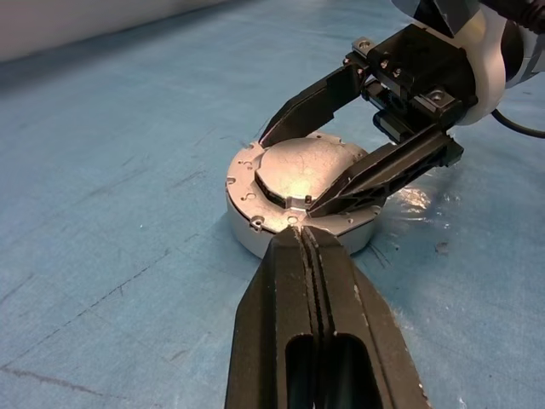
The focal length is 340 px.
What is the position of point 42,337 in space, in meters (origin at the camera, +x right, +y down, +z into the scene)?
(-0.115, 0.066, 0.166)

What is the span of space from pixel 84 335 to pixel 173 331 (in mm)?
45

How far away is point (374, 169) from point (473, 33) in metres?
0.077

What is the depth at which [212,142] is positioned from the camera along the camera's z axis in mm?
300

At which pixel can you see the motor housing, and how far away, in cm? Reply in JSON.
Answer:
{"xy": [255, 225], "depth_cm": 17.6}

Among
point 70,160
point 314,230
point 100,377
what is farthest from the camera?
point 70,160

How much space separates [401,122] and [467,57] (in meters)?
0.043

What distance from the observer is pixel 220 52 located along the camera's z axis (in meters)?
0.486

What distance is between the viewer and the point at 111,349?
16.1cm

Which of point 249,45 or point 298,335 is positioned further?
point 249,45

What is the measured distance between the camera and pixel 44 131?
31.8cm

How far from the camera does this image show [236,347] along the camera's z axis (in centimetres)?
6.1

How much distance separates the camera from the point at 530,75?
0.183 metres

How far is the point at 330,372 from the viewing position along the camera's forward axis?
66 millimetres

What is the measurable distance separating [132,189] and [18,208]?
3.09 inches

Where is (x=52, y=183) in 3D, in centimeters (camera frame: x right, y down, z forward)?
(-17.0, -1.7, 25.7)

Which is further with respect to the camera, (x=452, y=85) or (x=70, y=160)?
(x=70, y=160)

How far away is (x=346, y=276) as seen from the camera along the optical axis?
0.236 ft
